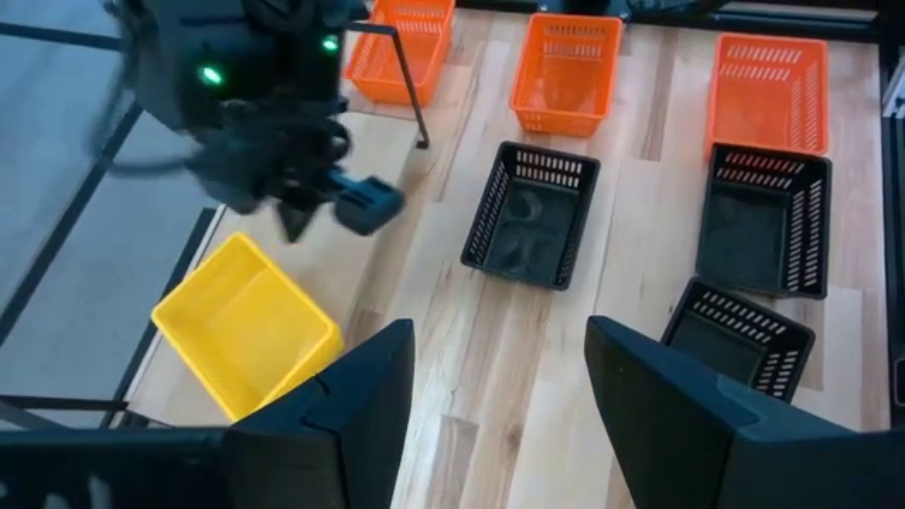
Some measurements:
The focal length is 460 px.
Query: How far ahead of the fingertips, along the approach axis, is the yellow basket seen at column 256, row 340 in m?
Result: 0.319 m
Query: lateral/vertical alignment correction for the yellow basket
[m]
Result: left 0.219 m and down 0.185 m
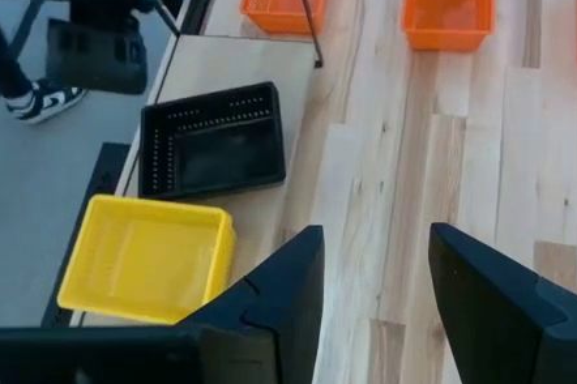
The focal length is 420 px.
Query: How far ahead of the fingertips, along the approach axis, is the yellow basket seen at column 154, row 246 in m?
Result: 0.314 m
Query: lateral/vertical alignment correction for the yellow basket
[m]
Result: left 0.214 m and down 0.184 m
